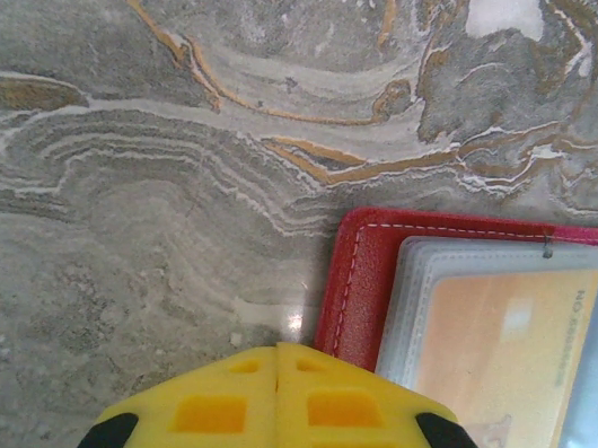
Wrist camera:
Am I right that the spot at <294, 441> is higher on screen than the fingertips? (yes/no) no
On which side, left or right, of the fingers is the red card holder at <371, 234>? right
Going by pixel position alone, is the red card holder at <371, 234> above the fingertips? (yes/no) yes
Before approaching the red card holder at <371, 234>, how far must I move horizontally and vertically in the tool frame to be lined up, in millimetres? right by 19 millimetres; up by 26 millimetres
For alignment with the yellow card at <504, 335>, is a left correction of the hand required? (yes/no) no
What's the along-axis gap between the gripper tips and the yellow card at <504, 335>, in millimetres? approx. 8 millimetres
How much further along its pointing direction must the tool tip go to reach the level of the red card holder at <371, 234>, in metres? approx. 0.011 metres
